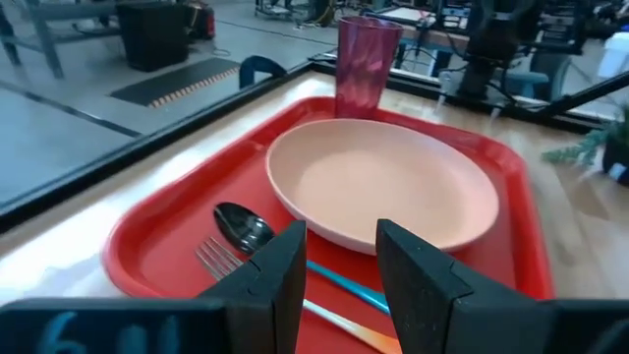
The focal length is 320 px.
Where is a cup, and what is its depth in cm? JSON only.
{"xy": [370, 35], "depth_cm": 40.5}
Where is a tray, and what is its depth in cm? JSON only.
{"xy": [153, 268], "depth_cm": 25.7}
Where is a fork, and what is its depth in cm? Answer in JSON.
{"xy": [217, 257], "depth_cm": 27.3}
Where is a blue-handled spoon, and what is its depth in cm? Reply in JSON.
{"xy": [248, 232], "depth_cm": 27.4}
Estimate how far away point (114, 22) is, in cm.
314.4
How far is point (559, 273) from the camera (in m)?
0.302
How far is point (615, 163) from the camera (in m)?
0.454
